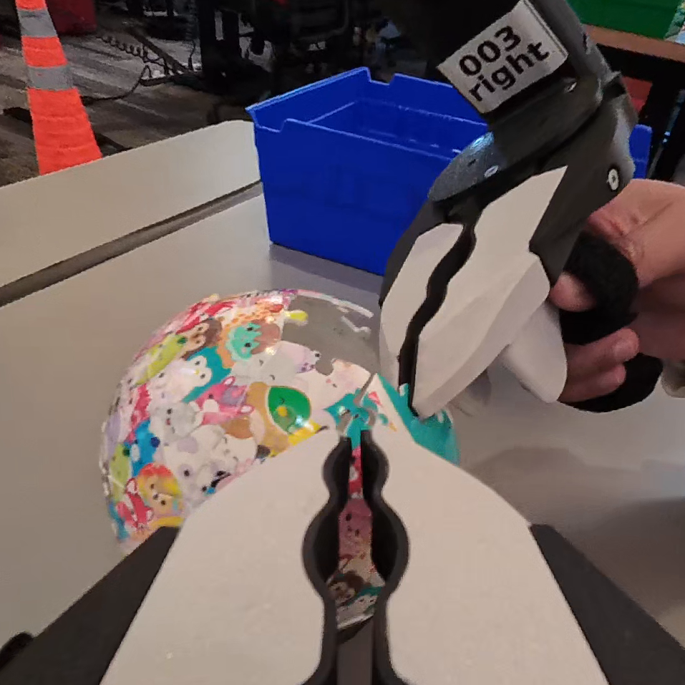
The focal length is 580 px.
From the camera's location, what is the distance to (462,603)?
2.90 inches

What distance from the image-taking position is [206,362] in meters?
0.168

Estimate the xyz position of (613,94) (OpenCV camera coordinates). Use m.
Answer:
(0.095, -0.081, 0.222)

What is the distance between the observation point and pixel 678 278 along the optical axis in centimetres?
23.7

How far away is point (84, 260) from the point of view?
0.491 m

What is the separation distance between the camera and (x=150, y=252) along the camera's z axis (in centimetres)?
51.1

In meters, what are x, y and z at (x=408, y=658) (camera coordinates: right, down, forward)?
(0.008, 0.040, 0.065)

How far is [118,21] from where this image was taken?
195.08 inches

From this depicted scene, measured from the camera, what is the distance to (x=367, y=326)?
0.201m

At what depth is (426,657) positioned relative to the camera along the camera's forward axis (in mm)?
65

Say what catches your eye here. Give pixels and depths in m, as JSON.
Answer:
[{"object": "puzzle ball", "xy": [225, 406], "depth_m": 0.159}, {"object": "orange cone", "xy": [47, 72], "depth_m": 1.794}, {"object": "blue bin", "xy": [344, 162], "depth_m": 0.465}]
